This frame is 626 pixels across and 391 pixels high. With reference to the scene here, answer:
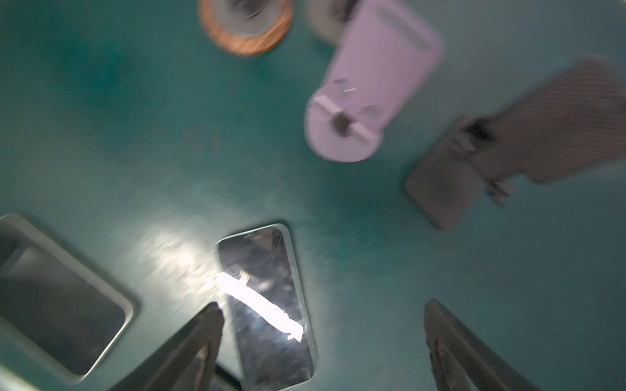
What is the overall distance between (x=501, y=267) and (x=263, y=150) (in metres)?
0.29

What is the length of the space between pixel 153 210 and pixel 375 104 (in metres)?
0.23

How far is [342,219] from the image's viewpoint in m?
0.24

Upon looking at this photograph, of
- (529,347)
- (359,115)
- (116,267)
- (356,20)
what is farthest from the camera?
(529,347)

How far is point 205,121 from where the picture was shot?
0.756 feet

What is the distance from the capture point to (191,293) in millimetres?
216

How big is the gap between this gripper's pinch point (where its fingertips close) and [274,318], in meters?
0.15

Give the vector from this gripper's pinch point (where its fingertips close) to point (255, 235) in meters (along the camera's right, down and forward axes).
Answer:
(-0.067, -0.006, 0.130)

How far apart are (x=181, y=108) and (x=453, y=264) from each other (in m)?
0.33

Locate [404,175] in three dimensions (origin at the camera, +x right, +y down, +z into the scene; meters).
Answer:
(0.093, -0.014, 0.246)

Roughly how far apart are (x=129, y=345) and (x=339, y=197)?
0.24 m

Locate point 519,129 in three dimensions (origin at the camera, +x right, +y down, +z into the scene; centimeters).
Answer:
(15.2, -4.4, 17.0)

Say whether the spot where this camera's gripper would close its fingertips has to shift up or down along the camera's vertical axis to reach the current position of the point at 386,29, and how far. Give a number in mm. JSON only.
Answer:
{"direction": "up", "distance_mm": 149}

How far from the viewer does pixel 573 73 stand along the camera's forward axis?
0.451ft

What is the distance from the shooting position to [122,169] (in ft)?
0.72

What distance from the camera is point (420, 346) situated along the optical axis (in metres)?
0.23

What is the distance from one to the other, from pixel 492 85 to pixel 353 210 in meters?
0.22

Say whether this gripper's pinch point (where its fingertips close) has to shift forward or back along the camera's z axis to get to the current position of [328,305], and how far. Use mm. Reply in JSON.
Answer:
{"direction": "forward", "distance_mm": 132}

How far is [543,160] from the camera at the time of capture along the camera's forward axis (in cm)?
17.1

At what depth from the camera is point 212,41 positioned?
0.779ft

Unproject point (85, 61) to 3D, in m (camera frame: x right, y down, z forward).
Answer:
(-0.241, -0.123, 0.224)

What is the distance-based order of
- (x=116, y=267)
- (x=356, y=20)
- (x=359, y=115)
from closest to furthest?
(x=356, y=20) < (x=359, y=115) < (x=116, y=267)

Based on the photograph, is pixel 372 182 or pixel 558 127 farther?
pixel 372 182

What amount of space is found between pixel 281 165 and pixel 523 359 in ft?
1.09

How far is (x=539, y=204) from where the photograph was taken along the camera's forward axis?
25.8 centimetres

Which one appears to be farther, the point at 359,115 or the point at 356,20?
the point at 359,115
